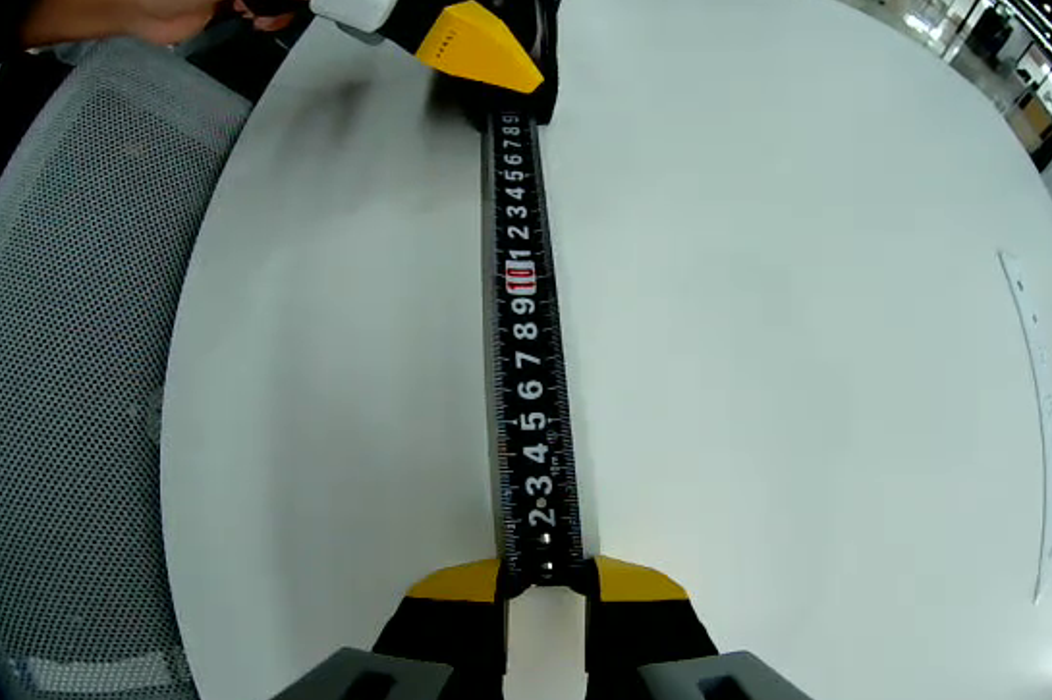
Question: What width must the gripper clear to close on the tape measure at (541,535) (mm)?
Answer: Approx. 22 millimetres.

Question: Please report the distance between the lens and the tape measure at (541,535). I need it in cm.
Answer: Approx. 10.6 centimetres.

